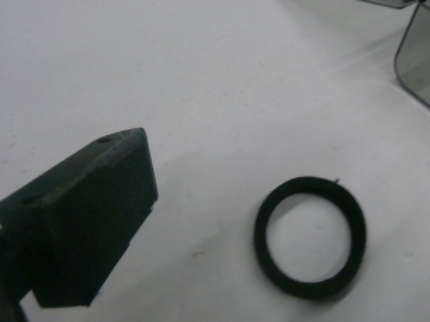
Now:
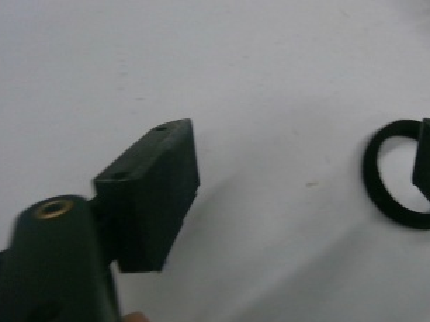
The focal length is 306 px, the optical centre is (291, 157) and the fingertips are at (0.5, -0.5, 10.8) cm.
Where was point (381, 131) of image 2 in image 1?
[278, 190]
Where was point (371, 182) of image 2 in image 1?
[260, 250]
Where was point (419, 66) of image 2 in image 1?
[333, 114]
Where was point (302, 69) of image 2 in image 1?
[207, 127]
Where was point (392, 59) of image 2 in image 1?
[305, 109]
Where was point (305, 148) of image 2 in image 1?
[196, 214]
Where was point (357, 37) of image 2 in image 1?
[271, 88]
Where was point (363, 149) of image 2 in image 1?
[257, 212]
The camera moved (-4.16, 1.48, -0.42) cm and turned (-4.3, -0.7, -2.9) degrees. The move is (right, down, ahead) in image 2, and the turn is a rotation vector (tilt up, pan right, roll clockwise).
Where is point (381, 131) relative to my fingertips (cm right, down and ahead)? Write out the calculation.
Match in image 1: (278, 190)
Lens distortion: small
With the camera's turn undone = (278, 190) rotated by (4.3, 0.7, 2.9) degrees = (281, 166)
Disparity in x = 281 - 381 = -100 px
Pixels from centre = 281 - 291 = -10 px
Depth = (focal length × move right - pixels from centre × move ahead) / disparity = (306 × (-4.16) - (-10) × (-0.42)) / (-100) = (-1272.96 - 4.2) / (-100) = -1277.16 / (-100) = 12.8 cm
Right of the camera = (x - centre x) × depth / focal length = (381 - 291) × 12.8 / 306 = 3.8 cm
Down from the camera = (y - centre y) × depth / focal length = (131 - 157) × 12.8 / 306 = -1.1 cm
From the fingertips = (right, down, depth) - fingertips = (3.8, -1.1, 12.8) - (0.5, -0.5, 10.8) = (3.3, -0.6, 2.0) cm
Between the fingers? no
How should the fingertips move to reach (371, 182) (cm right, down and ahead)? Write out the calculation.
Match in image 1: (260, 250)
Lens distortion: small
With the camera's turn undone = (260, 250) rotated by (4.3, 0.7, 2.9) degrees = (260, 224)
Disparity in x = 260 - 371 = -111 px
Pixels from centre = 260 - 291 = -31 px
Depth = (focal length × move right - pixels from centre × move ahead) / disparity = (306 × (-4.16) - (-31) × (-0.42)) / (-111) = (-1272.96 - 13.02) / (-111) = -1285.98 / (-111) = 11.6 cm
Right of the camera = (x - centre x) × depth / focal length = (371 - 291) × 11.6 / 306 = 3.0 cm
Down from the camera = (y - centre y) × depth / focal length = (182 - 157) × 11.6 / 306 = 0.9 cm
From the fingertips = (right, down, depth) - fingertips = (3.0, 0.9, 11.6) - (0.5, -0.5, 10.8) = (2.5, 1.4, 0.8) cm
Between the fingers? maybe
